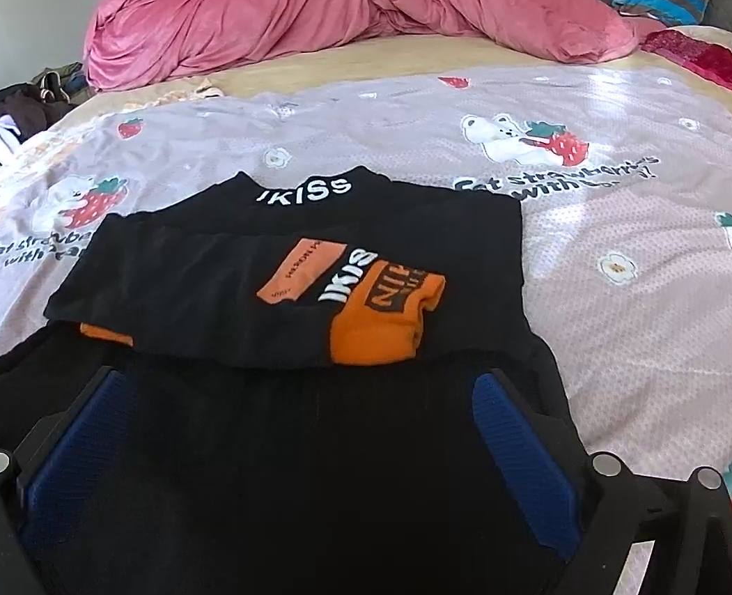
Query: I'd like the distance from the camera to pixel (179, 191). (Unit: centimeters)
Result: 44.9
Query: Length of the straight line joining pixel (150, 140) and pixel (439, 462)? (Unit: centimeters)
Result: 63.7
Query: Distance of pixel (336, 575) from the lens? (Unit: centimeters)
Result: 15.6
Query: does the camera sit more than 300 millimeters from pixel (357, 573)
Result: No.
